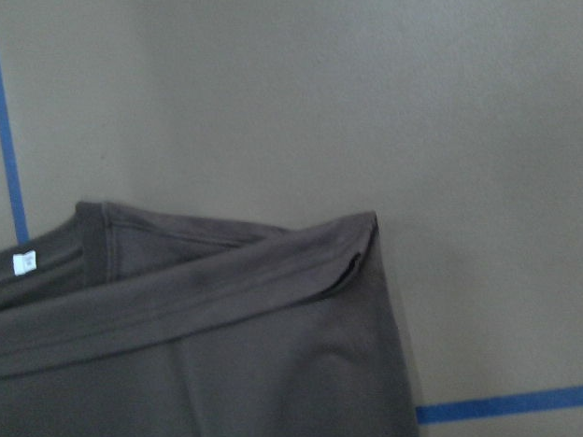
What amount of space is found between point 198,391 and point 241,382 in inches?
1.12

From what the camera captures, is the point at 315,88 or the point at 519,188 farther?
the point at 315,88

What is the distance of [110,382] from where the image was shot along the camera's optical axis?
0.27 m

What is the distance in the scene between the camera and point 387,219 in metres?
0.23

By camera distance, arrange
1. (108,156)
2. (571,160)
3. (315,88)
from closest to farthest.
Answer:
(571,160) < (315,88) < (108,156)

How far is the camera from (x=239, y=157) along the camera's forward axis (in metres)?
0.25

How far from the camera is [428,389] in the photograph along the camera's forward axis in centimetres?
22.3

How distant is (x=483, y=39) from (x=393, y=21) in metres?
0.05

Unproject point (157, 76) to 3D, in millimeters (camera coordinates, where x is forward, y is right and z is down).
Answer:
(270, -84, -89)

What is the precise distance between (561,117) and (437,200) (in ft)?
0.23

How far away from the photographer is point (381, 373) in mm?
224

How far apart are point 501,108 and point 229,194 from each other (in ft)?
0.50

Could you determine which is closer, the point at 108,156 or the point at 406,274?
the point at 406,274

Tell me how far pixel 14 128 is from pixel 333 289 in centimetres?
24.5

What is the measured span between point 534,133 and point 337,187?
4.01 inches

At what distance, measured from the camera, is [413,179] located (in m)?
0.23

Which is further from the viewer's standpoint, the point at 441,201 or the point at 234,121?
the point at 234,121

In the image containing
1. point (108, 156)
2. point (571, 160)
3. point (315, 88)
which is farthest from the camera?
point (108, 156)

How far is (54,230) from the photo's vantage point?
28.6cm

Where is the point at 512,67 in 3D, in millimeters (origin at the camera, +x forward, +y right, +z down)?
(217, 112, -76)

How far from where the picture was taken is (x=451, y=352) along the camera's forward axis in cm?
22.1

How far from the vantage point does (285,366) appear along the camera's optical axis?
0.784 ft

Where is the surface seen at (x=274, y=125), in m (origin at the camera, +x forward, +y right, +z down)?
(0.248, -0.010, -0.054)
